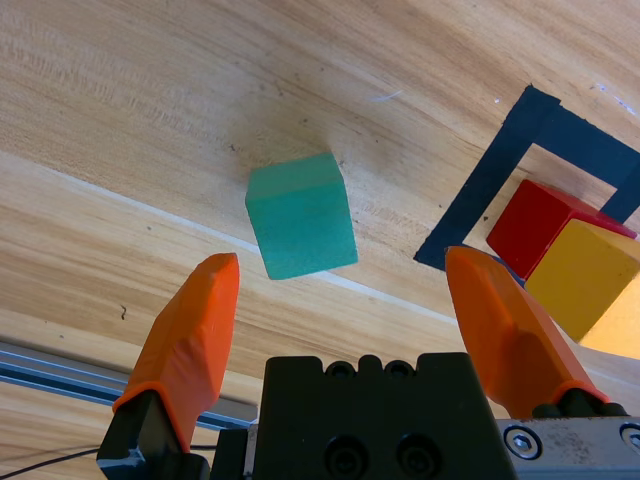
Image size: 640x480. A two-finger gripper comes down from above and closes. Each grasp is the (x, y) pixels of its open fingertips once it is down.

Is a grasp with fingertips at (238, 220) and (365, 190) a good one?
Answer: Yes

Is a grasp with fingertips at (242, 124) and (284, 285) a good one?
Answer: Yes

